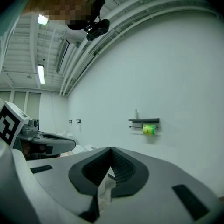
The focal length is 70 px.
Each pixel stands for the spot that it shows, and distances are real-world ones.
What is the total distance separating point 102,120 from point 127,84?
0.701 metres

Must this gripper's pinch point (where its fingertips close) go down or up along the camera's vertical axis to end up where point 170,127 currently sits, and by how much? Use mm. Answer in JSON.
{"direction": "down", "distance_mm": 87}

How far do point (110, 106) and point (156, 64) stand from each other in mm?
784

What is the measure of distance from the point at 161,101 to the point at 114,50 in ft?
3.831

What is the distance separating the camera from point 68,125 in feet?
10.498

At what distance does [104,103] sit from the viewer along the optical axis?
107.6 centimetres

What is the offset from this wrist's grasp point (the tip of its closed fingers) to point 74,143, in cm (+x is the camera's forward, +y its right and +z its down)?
(5.3, -9.8, 3.5)

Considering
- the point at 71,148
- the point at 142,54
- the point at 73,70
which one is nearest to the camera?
the point at 71,148

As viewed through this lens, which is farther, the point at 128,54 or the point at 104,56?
the point at 104,56

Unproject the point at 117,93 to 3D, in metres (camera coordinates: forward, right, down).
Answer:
(0.899, 0.070, -0.253)

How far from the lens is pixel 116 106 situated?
0.901 meters

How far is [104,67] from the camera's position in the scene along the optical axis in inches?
44.30

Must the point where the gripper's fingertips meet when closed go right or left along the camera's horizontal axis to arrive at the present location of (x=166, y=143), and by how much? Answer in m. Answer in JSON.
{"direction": "right", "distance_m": 0.507}

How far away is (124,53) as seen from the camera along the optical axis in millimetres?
808

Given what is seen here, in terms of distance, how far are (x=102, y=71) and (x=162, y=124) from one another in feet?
4.226

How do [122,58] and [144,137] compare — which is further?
[122,58]

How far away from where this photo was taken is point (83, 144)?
174.3cm

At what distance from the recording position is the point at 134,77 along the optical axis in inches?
28.06

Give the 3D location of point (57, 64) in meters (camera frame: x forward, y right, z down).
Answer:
(1.393, -1.618, -1.414)

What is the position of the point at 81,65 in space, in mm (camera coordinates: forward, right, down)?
(1572, -889, -1347)

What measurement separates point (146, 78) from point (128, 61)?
386 mm

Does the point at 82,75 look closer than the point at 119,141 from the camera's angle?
No

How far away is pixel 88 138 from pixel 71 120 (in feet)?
5.383

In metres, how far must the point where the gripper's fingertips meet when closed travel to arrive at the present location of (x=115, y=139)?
0.873

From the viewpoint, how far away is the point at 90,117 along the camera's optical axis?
4.657 ft

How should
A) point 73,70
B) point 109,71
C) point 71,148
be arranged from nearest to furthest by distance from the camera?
point 71,148 → point 109,71 → point 73,70

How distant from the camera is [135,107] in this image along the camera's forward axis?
0.710 meters
